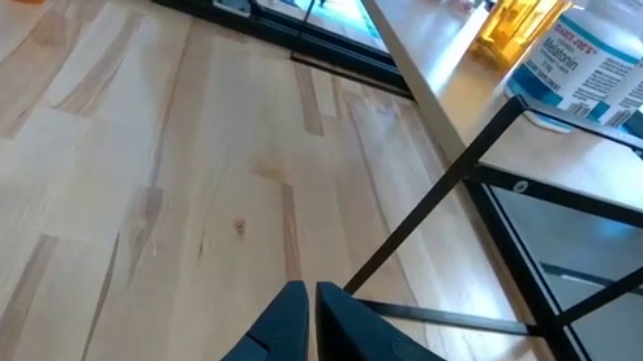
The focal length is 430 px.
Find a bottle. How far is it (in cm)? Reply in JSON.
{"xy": [587, 52], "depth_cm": 25.3}
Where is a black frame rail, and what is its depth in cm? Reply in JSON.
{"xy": [468, 171], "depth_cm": 20.7}
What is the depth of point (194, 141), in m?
0.38
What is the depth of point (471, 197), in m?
0.49
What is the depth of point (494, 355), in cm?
33.2
